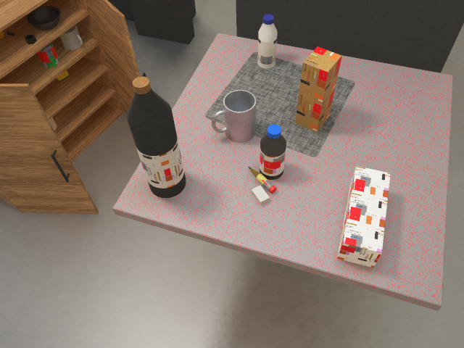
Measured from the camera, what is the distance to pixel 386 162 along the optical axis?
3.327 ft

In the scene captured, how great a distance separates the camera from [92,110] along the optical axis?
2143 millimetres

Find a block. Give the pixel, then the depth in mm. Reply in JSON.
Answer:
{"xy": [260, 195], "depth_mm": 951}

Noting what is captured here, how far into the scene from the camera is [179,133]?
109.2cm

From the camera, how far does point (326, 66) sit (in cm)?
93.0

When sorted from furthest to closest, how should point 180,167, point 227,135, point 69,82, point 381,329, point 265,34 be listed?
point 69,82 > point 381,329 > point 265,34 > point 227,135 > point 180,167

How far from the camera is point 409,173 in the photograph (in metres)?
0.991

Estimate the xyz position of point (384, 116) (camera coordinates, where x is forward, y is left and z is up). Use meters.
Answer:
(1.106, -0.404, 0.153)

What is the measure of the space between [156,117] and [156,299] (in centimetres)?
112.5

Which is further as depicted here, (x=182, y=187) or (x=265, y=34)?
(x=265, y=34)

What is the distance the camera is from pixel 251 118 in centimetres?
101.3

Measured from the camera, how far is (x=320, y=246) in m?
0.885

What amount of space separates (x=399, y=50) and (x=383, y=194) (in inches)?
29.87

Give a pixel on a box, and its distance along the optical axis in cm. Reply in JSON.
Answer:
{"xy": [365, 217], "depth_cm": 84.3}

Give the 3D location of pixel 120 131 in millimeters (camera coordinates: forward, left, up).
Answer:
(2275, 607, 231)

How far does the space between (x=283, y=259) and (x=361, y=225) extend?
175 millimetres

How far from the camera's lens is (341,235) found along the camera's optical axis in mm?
896

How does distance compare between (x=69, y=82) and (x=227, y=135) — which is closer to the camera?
(x=227, y=135)

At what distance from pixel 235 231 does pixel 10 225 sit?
146.6cm
